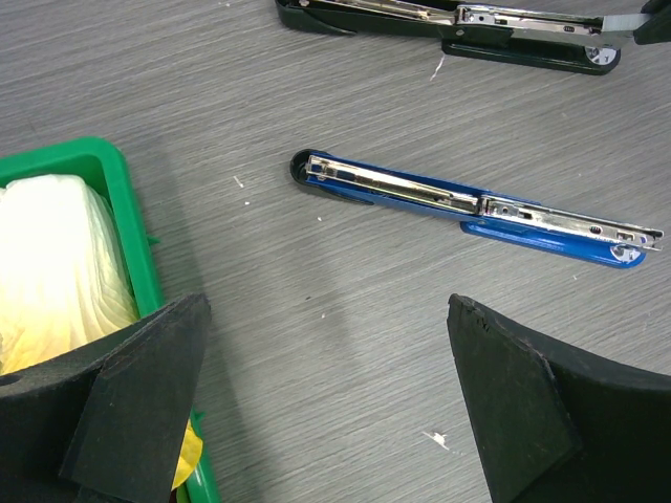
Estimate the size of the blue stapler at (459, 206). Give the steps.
Real span ≈ 28.0 cm
Edge pixels: (290, 167), (647, 251)
Span in the image = √((647 − 290)² + (251 − 167)²) = 367 px
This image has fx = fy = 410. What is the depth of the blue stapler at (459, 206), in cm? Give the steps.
Distance = focal length × real span / span in the image = 410 × 28.0 / 367 = 31.3 cm
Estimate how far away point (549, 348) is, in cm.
9.2
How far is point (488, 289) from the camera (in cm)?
31.9
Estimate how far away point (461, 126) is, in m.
0.332
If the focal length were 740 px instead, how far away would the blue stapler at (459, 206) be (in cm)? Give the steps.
Distance = focal length × real span / span in the image = 740 × 28.0 / 367 = 56.5 cm
